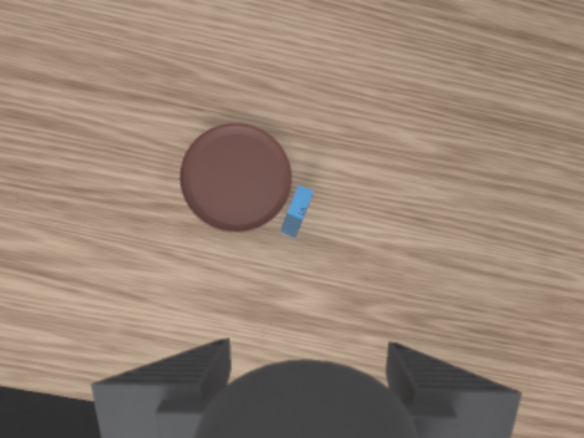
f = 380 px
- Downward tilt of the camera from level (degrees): 81
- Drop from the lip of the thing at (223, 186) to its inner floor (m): 0.008
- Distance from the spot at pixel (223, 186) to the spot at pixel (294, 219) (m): 0.101
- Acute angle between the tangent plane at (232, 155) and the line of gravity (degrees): 90
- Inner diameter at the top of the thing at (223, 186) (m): 0.129
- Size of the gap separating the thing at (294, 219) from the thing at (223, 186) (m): 0.007
